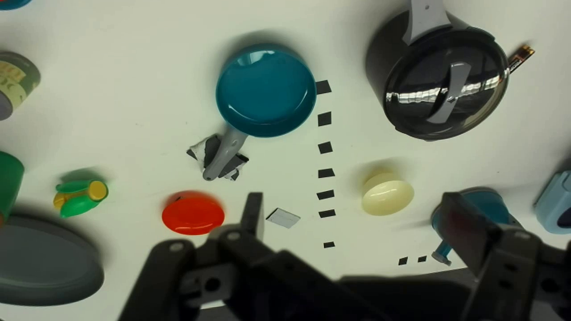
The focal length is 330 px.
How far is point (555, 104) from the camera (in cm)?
45.3
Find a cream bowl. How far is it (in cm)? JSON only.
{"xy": [387, 194], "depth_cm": 50.7}
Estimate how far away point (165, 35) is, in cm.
33.7
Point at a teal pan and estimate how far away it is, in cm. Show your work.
Position in the image: (268, 89)
Edges: (222, 68), (264, 137)
Apparent span = sqrt((264 - 222)^2 + (137 - 68)^2) = 81 px
Physical span ≈ 9.8 cm
Depth = focal length * physical span / apparent span = 330 * 9.8 / 81 = 39.9 cm
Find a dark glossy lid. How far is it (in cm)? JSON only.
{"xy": [450, 91], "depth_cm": 30.5}
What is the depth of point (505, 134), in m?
0.484
